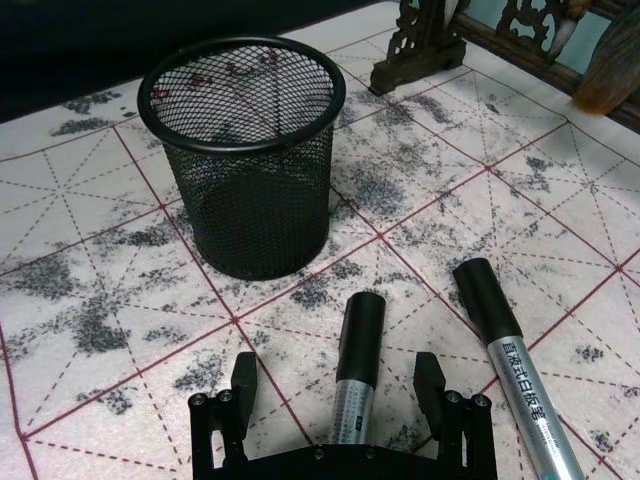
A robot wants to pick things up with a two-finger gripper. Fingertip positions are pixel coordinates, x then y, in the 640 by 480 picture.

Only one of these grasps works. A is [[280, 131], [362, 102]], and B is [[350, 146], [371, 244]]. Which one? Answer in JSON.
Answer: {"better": "A", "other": "finger_hits_object"}

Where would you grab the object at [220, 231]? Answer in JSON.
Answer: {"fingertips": [[145, 179], [344, 181]]}

